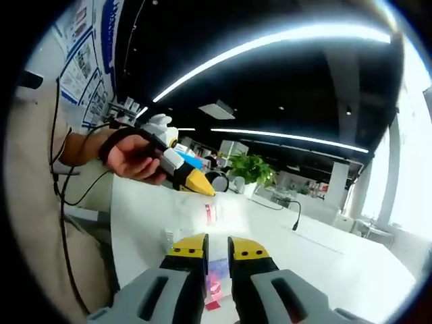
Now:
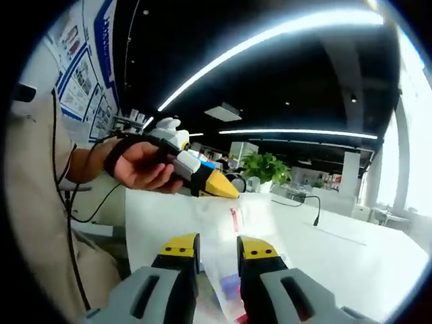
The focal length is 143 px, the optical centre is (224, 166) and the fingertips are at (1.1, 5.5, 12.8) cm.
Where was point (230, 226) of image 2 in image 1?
[204, 221]
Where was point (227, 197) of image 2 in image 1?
[203, 194]
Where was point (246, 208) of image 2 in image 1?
[220, 206]
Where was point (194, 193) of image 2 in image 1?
[176, 187]
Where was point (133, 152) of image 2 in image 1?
[125, 144]
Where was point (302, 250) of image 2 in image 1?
[278, 252]
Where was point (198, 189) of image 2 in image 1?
[179, 183]
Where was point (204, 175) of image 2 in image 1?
[185, 172]
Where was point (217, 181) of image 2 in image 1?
[196, 178]
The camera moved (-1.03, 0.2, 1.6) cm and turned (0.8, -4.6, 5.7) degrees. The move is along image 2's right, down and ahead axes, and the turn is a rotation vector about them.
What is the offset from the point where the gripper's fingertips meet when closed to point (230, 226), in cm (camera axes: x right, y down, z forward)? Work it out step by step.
In image 1: (204, 221)
Lens distortion: small
Without the rotation = (204, 221) rotated by (-0.8, 4.6, -5.7) degrees = (221, 224)
Disparity in x = 221 - 230 = -9 px, too small to triangulate
Depth: about 16.7 cm
Right of the camera: about 0.8 cm
Down from the camera: about 7.5 cm
Offset = (right, down, depth) - fingertips = (0.8, 7.5, 16.7) - (1.1, 5.5, 12.8) = (-0.3, 2.0, 3.9) cm
Would closing now pinch that exact spot? no
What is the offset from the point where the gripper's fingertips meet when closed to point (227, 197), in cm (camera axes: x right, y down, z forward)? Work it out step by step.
In image 1: (203, 194)
Lens distortion: small
Without the rotation = (203, 194) rotated by (-0.8, 4.6, -5.7) degrees = (218, 197)
Disparity in x = 218 - 227 = -9 px, too small to triangulate
Depth: about 19.6 cm
Right of the camera = (x - centre x) * depth / focal length = (227 - 224) * 19.6 / 143 = 0.4 cm
Down from the camera = (y - centre y) * depth / focal length = (197 - 166) * 19.6 / 143 = 4.2 cm
Offset = (right, down, depth) - fingertips = (0.4, 4.2, 19.6) - (1.1, 5.5, 12.8) = (-0.7, -1.3, 6.8) cm
Would closing now pinch that exact spot? no
